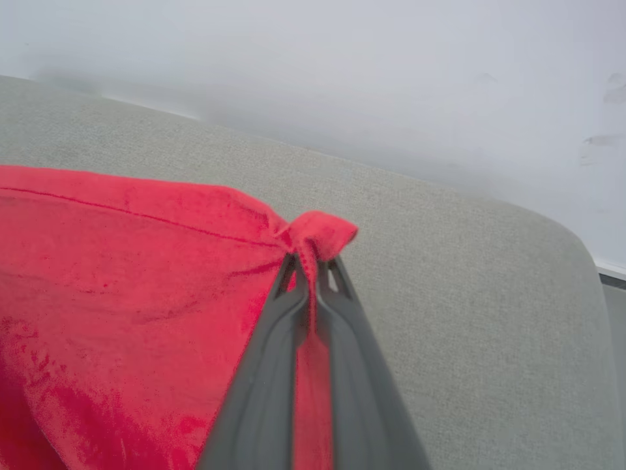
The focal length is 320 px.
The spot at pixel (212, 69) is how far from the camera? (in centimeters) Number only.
57.0

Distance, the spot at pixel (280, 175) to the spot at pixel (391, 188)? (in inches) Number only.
5.8

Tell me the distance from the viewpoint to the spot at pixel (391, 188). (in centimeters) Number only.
42.2

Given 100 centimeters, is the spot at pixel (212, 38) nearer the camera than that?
yes

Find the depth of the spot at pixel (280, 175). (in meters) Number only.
0.416

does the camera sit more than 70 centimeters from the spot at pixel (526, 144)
no

